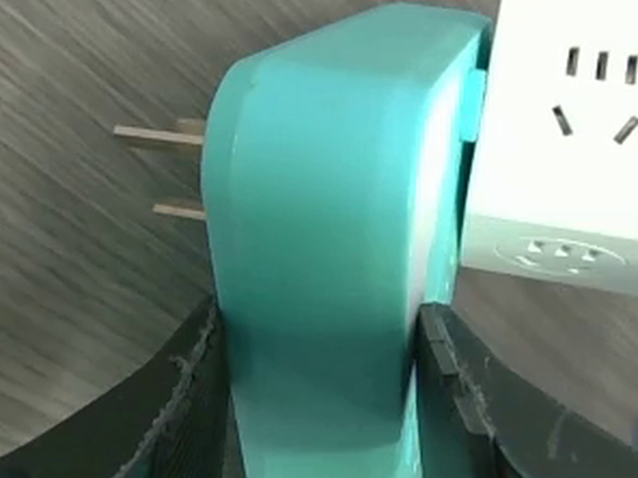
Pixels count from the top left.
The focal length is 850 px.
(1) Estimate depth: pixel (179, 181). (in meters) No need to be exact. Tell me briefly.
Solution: From the viewpoint of this photo, pixel (179, 181) is 0.20 m away.
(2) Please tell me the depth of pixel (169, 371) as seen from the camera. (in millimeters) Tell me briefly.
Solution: The z-distance from the camera to pixel (169, 371) is 114 mm.
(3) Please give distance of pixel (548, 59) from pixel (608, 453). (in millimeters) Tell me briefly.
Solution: The direct distance between pixel (548, 59) and pixel (608, 453) works out to 111 mm.
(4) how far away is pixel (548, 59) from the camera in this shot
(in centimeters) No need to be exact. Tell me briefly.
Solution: The depth of pixel (548, 59) is 18 cm.
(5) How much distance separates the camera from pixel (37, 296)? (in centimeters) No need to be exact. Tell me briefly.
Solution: Looking through the camera, pixel (37, 296) is about 18 cm away.
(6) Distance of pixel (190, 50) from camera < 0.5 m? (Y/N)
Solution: Y
